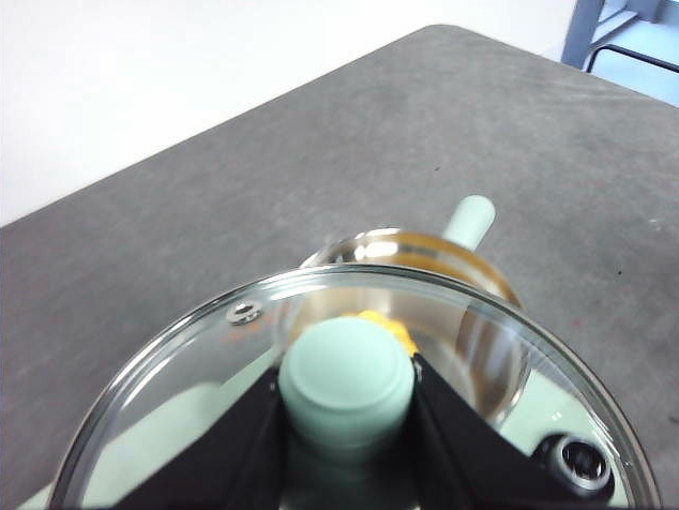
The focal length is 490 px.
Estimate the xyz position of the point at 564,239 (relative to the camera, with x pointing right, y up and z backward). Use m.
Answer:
(0.251, 0.017, -0.539)

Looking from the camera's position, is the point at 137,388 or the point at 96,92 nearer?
the point at 137,388

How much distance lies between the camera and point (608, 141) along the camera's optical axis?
2.178 feet

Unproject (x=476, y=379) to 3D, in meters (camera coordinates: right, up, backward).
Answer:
(0.046, -0.042, -0.165)

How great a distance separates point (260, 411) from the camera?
0.09 metres

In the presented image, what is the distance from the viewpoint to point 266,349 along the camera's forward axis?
0.17 metres

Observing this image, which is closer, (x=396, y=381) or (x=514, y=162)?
(x=396, y=381)

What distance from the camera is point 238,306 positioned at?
0.580ft

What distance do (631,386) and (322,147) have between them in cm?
45.2

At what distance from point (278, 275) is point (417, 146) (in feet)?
1.71

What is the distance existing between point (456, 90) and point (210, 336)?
698 millimetres

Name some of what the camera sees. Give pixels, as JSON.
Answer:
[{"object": "glass", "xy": [178, 426]}, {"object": "pumpkin", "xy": [395, 331]}]

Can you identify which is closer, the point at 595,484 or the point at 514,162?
the point at 595,484

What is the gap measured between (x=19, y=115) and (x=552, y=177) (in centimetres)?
61.3

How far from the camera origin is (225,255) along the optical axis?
529 millimetres

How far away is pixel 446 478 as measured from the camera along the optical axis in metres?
0.08

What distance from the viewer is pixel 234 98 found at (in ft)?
2.31

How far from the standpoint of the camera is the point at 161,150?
663mm
